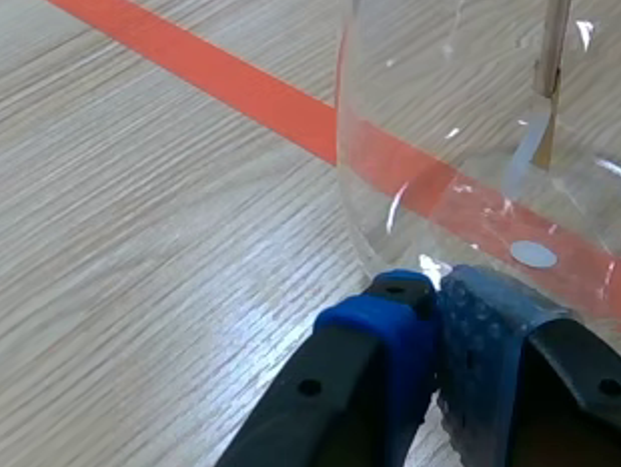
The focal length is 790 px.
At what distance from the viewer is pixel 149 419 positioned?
18.0cm

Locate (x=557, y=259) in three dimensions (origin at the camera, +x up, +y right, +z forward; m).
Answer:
(-0.006, 0.061, 0.191)

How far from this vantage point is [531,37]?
151 millimetres

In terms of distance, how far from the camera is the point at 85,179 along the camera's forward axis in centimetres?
24.4

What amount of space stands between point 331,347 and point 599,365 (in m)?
0.040

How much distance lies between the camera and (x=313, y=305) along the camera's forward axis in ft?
0.648

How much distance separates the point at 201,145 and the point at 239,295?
65 millimetres

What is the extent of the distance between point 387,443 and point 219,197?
0.386ft

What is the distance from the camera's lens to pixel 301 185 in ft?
0.754

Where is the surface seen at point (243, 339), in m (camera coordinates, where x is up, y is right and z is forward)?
(-0.026, -0.016, 0.193)

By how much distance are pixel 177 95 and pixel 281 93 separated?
0.117ft

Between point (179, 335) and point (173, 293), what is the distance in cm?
1.4

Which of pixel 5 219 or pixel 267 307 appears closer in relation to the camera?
pixel 267 307

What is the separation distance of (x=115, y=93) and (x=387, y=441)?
18.5 cm

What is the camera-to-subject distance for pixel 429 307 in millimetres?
141

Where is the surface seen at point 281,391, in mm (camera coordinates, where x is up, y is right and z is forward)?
(-22, -4, 107)

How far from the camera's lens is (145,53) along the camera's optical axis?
29.1 centimetres

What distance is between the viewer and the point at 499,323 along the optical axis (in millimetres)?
123

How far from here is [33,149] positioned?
0.258 meters
